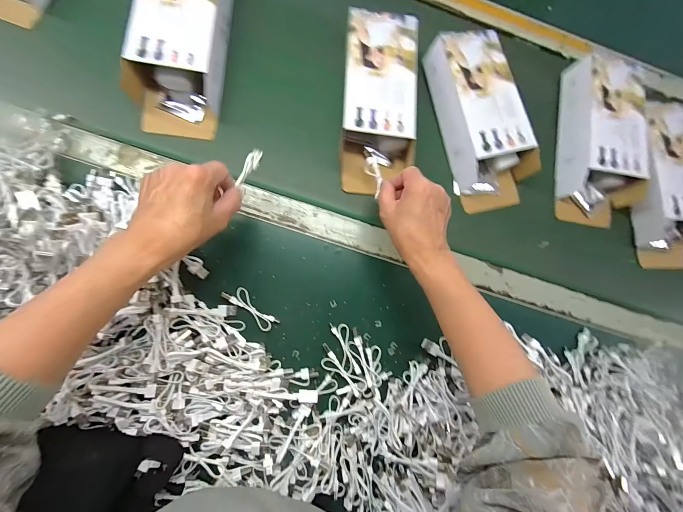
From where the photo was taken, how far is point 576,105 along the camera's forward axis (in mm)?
469

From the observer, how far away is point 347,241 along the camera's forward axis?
42.3 cm

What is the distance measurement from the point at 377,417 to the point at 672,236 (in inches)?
20.87

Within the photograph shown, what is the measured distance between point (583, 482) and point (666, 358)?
34.7cm

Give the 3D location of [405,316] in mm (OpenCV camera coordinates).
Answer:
(88, 84, 419)

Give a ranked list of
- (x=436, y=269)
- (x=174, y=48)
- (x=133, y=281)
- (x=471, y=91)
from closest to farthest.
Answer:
(x=133, y=281) → (x=436, y=269) → (x=174, y=48) → (x=471, y=91)

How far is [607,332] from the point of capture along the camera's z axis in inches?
17.39

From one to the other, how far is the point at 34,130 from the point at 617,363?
81.5 centimetres

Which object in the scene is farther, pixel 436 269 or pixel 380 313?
pixel 380 313

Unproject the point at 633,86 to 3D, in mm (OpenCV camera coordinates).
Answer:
(442, -257, 457)

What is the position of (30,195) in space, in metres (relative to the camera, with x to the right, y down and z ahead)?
(-0.337, -0.065, 0.327)

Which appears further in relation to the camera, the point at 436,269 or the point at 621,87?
the point at 621,87

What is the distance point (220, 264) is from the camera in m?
0.391

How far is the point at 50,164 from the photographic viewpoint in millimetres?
360

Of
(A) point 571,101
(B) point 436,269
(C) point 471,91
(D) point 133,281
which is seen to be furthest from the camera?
(A) point 571,101

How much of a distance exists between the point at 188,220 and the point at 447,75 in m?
0.403

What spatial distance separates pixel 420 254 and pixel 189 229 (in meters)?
0.226

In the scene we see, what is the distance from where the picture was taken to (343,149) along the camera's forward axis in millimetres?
436

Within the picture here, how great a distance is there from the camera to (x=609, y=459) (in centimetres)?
35.4

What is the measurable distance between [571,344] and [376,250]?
1.023 ft

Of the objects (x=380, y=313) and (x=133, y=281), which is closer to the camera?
(x=133, y=281)

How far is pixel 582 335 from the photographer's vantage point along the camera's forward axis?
43.7 cm

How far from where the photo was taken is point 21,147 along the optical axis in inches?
14.07
